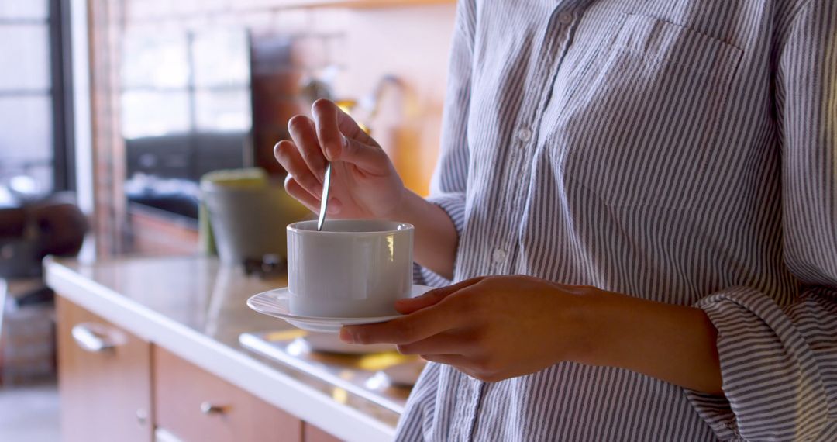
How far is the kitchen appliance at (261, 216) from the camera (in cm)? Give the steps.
Endpoints: (200, 216), (310, 216)
True size ≈ 24.0 cm
Size in the image = 310 − 200 = 110 px
Focal length ≈ 930 px
Depth = focal length × true size / size in the image = 930 × 24.0 / 110 = 202.9 cm
